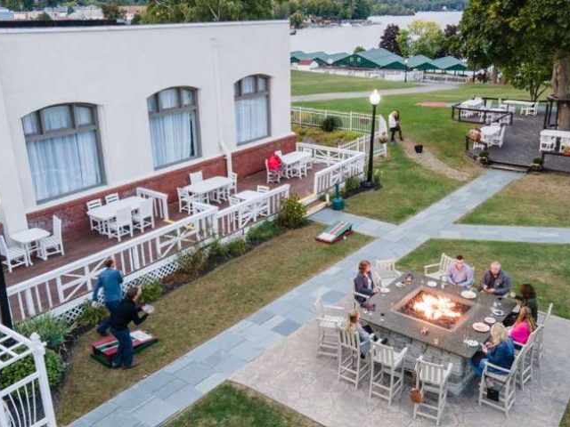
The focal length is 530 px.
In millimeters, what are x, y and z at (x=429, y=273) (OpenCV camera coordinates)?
(3416, 1418, 12452)

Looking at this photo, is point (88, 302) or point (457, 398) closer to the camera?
point (457, 398)

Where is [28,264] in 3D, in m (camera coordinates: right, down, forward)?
(-5.86, 1.17, 12.39)

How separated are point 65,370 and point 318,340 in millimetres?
4412

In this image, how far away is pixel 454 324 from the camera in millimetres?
8712

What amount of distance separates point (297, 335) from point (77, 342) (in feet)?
13.4

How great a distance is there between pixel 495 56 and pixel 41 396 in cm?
2159

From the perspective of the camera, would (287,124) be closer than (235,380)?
No

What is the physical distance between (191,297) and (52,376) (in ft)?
11.7

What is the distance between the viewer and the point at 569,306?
426 inches

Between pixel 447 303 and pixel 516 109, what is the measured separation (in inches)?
1012

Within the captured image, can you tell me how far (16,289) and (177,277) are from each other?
3.58 meters

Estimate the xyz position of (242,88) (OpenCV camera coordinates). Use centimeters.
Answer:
(-147, -436, 1860)

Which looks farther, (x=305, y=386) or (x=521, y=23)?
(x=521, y=23)

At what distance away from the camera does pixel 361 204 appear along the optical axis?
56.7 feet

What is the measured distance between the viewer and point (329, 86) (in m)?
43.5

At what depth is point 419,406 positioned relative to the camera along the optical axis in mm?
7993

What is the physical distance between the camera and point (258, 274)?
498 inches

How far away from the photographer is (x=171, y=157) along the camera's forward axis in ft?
54.6

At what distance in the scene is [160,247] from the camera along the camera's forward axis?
12584mm

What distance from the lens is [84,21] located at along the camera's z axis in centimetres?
1585

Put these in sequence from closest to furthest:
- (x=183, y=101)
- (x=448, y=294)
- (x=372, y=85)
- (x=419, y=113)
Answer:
(x=448, y=294), (x=183, y=101), (x=419, y=113), (x=372, y=85)

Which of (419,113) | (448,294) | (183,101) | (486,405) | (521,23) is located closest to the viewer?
(486,405)
